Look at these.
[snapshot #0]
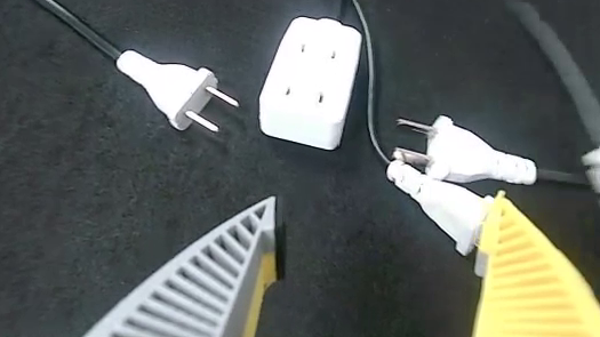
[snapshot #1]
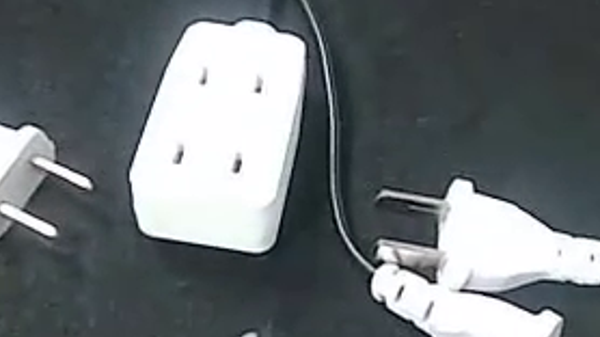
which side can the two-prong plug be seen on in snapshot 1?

Right.

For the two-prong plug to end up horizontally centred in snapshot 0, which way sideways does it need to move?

Right.

